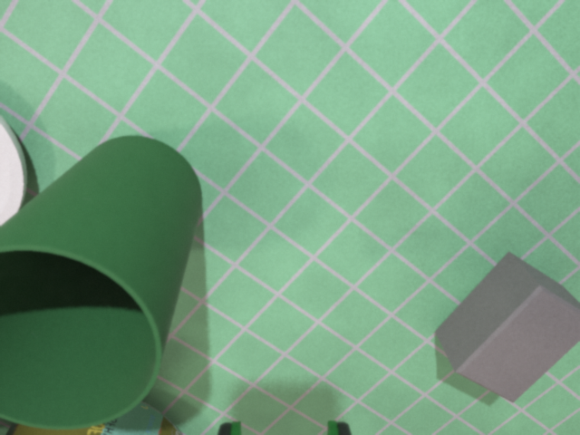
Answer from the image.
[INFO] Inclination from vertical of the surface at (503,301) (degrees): 0
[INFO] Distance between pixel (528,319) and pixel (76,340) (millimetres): 156
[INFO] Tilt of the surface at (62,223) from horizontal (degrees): 89
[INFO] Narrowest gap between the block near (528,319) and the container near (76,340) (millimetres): 113
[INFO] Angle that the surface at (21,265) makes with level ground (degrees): 89
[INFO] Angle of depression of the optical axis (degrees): 65
